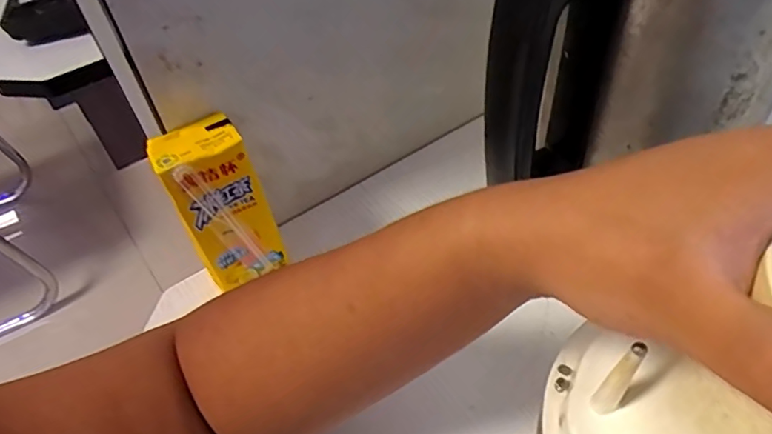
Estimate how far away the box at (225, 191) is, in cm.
37.5
